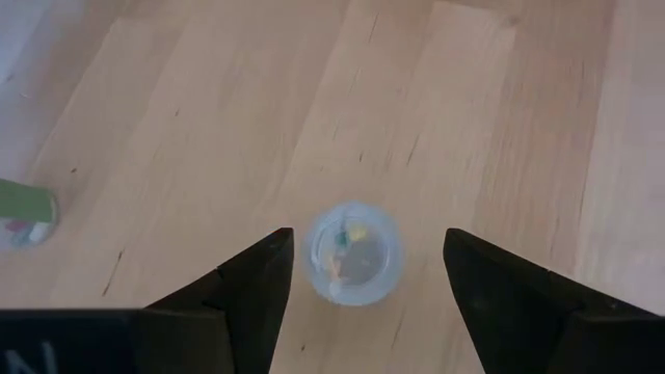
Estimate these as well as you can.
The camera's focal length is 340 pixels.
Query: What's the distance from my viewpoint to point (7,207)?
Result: 15 cm
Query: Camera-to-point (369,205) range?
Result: 17 cm
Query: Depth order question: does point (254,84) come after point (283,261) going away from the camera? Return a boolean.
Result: True
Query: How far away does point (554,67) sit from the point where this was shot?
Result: 18 cm
